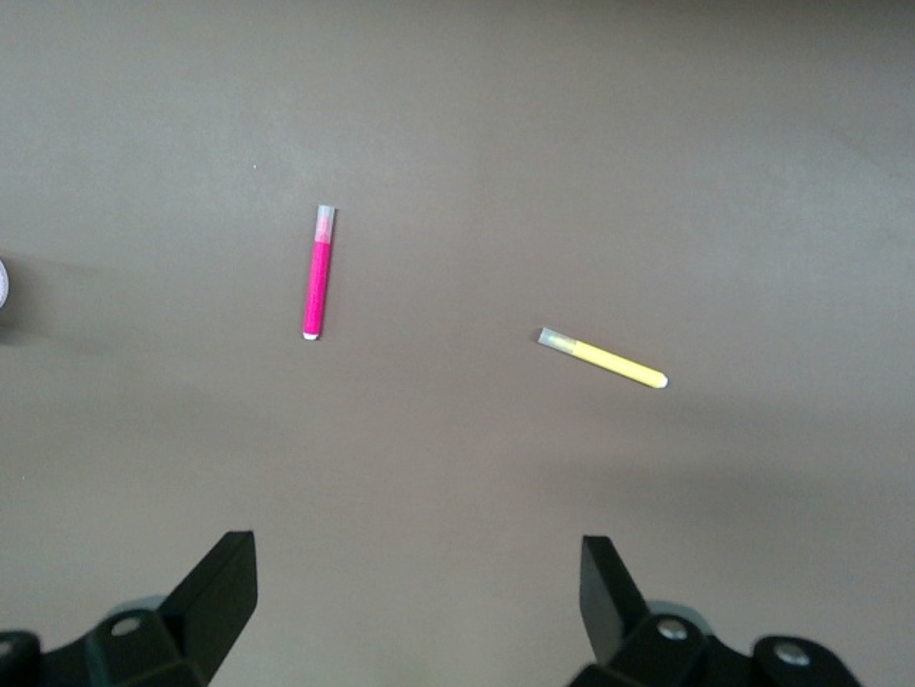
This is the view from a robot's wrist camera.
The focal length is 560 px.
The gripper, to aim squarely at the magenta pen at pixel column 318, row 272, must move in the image up.
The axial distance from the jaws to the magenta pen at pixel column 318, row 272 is 16 inches.
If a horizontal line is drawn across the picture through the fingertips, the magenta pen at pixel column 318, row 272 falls above it.
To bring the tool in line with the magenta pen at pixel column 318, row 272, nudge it left.
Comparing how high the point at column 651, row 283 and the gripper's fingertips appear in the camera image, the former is higher.
